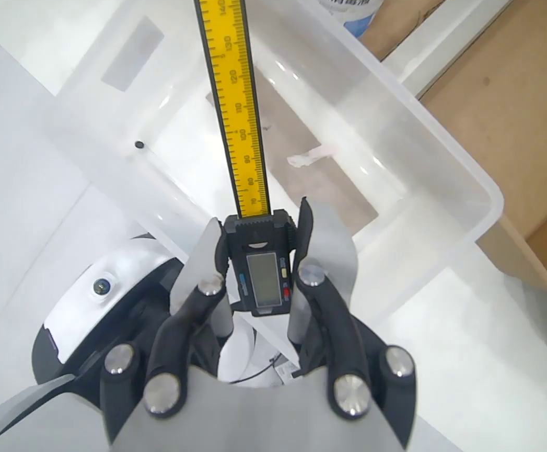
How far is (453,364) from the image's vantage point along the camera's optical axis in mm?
302

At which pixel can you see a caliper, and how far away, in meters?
(234,90), 0.086 meters

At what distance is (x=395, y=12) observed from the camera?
24.2 centimetres

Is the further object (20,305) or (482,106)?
(20,305)

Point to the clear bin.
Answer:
(451, 168)

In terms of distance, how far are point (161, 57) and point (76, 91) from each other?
0.083 meters

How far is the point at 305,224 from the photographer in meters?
0.111

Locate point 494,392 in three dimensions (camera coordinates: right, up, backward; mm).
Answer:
(284, -213, -308)

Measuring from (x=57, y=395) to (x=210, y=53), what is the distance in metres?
0.501

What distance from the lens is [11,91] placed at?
0.935 metres

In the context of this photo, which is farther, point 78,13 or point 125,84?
point 78,13

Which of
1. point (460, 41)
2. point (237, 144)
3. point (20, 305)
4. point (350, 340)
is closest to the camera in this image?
point (350, 340)

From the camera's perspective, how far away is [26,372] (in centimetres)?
109.2

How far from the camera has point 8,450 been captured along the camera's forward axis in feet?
0.737

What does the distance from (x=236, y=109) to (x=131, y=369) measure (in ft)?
0.289

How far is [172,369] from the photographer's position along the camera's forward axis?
6.1 cm

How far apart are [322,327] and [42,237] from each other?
137.7cm

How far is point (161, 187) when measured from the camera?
272 millimetres

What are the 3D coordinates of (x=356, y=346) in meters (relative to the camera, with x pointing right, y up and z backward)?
(0.022, -0.032, -0.067)
